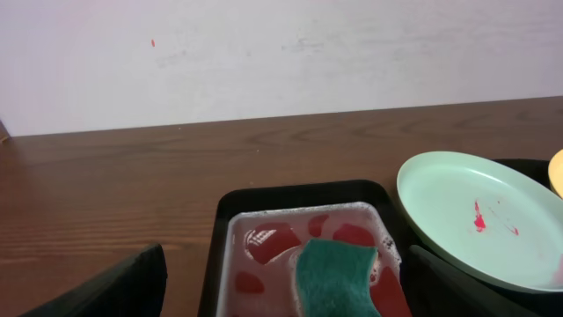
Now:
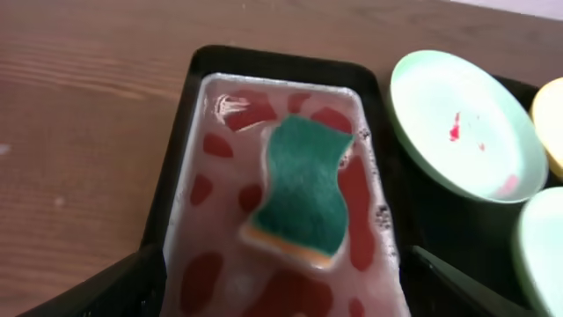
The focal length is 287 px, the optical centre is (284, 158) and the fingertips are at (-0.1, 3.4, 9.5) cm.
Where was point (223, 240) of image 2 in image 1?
out of view
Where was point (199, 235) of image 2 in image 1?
out of view
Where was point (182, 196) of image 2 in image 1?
out of view
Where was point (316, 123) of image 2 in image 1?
[337, 242]
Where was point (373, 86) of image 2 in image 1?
[384, 196]
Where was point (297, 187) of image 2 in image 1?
[331, 312]
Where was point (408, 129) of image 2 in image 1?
[430, 230]
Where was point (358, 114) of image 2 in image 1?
[377, 225]
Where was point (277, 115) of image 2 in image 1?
[300, 241]
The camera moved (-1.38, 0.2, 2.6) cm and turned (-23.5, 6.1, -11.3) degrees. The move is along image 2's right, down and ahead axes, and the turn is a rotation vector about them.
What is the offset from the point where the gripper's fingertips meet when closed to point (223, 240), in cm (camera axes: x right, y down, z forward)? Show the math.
Same point in image 1: out of view, so can't triangulate
Estimated depth ≈ 20.4 cm
Right of the camera = (x − centre x) × depth ÷ focal length = (223 − 284) × 20.4 ÷ 287 = -4.3 cm
Down from the camera = (y − centre y) × depth ÷ focal length = (240 − 158) × 20.4 ÷ 287 = 5.8 cm
Offset = (right, down, depth) − fingertips = (-4.3, 5.8, 20.4) − (-0.1, 3.4, 9.5) = (-4.2, 2.4, 10.9) cm
Would the fingertips close on that exact spot? no
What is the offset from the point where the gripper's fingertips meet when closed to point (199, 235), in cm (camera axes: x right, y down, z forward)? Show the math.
Same point in image 1: out of view, so can't triangulate
Estimated depth ≈ 20.3 cm
Right of the camera = (x − centre x) × depth ÷ focal length = (199 − 284) × 20.3 ÷ 287 = -6.0 cm
Down from the camera = (y − centre y) × depth ÷ focal length = (235 − 158) × 20.3 ÷ 287 = 5.4 cm
Offset = (right, down, depth) − fingertips = (-6.0, 5.4, 20.3) − (-0.1, 3.4, 9.5) = (-5.9, 2.0, 10.8) cm
Would the fingertips close on that exact spot? no
